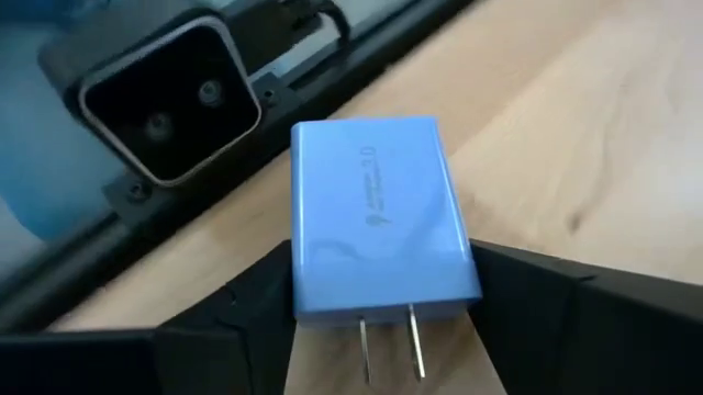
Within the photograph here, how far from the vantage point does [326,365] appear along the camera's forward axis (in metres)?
0.10

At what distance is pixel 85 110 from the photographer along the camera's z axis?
3.45 inches

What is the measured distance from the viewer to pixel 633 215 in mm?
117

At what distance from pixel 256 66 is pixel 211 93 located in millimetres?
25

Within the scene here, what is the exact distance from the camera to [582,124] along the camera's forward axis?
13.5cm

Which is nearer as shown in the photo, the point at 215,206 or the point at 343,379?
the point at 343,379

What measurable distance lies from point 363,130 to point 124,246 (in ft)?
0.31

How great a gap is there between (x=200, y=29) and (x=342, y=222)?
6.4 cm

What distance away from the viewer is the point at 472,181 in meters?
0.13

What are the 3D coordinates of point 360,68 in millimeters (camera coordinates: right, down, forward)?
(5, -56, 156)

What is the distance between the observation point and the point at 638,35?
0.501 ft

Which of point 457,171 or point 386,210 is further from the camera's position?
point 457,171

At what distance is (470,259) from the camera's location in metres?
0.09

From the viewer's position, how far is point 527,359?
0.231ft

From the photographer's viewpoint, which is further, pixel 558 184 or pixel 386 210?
pixel 558 184

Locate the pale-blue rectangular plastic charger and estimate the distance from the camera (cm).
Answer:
[379, 213], 9.1 cm

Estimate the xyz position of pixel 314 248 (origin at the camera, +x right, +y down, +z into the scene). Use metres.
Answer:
(-0.009, 0.013, 0.088)

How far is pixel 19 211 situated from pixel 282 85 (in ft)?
0.39
